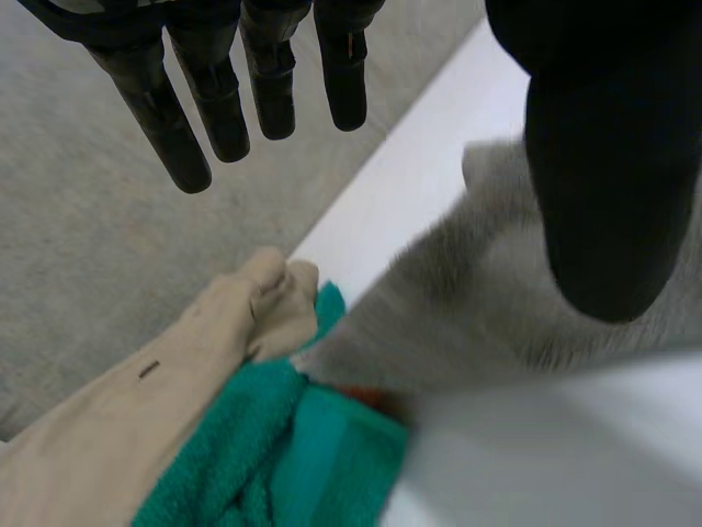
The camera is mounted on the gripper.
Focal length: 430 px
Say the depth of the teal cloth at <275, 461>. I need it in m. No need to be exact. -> Approximately 0.22 metres.
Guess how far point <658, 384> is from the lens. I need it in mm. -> About 151 millimetres.
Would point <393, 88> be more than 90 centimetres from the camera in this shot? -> no
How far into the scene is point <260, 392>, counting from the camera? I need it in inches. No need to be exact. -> Maybe 9 inches.
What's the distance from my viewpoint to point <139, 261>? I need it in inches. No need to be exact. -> Its depth is about 19 inches.
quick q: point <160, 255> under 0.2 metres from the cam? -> no
